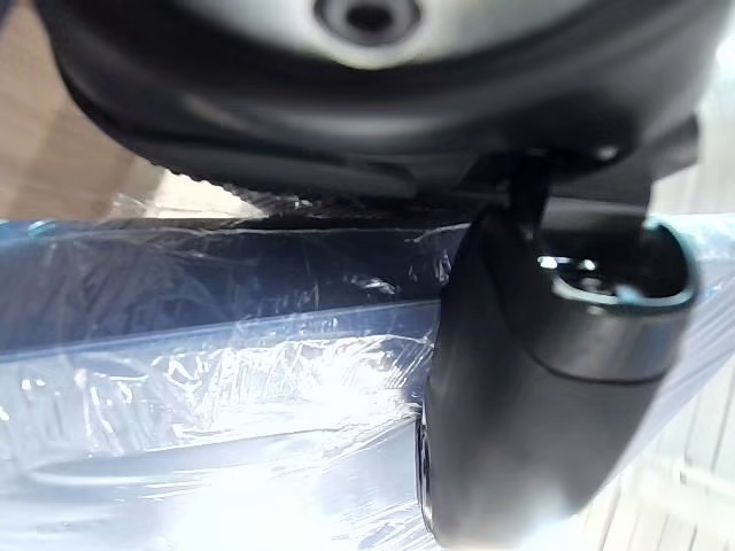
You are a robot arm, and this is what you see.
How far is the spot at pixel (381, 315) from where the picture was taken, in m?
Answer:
0.08 m
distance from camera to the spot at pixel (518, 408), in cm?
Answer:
7 cm
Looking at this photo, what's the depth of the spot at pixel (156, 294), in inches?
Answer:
3 in
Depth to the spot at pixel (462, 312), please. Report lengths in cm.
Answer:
7 cm
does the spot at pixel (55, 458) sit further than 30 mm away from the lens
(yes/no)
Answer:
yes
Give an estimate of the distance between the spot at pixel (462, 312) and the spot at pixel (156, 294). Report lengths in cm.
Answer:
7 cm
